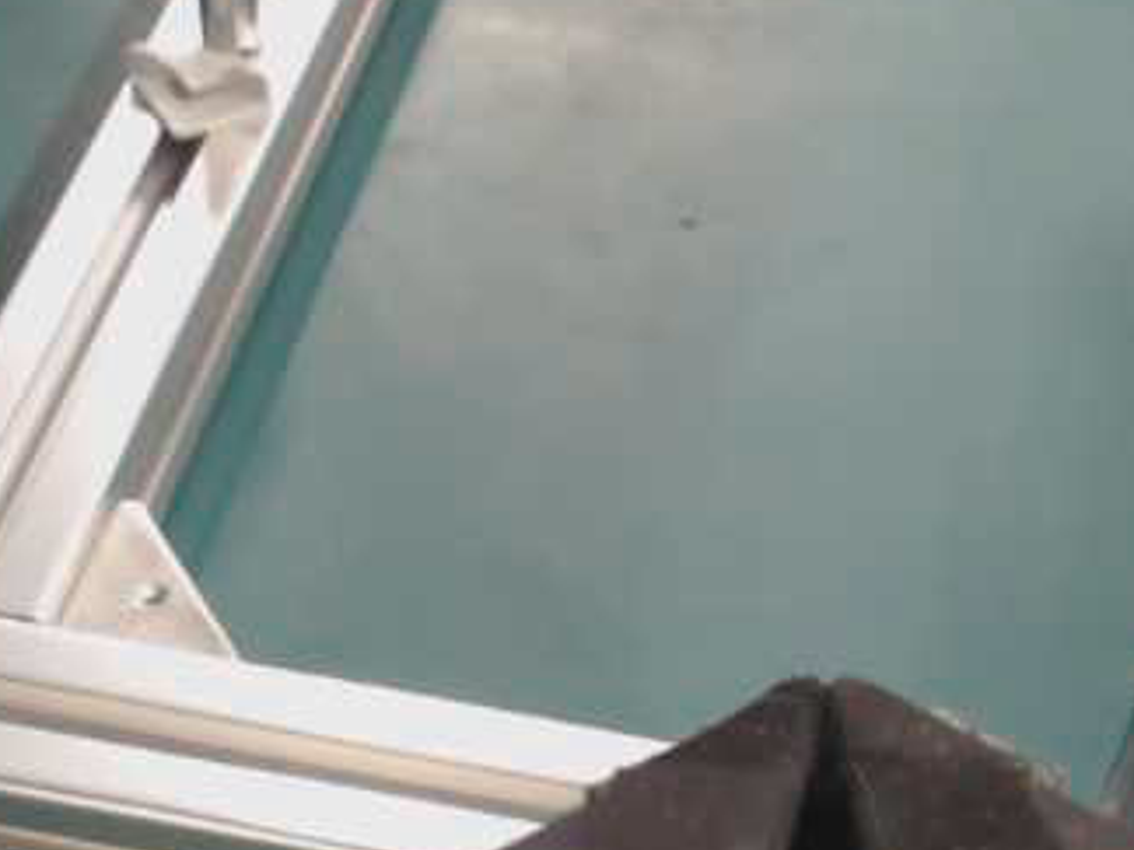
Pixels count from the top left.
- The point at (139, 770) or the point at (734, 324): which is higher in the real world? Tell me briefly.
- The point at (139, 770) is higher.
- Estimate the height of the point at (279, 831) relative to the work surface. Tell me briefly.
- It's 2.8 cm up.
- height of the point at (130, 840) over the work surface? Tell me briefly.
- Its height is 2.0 cm.
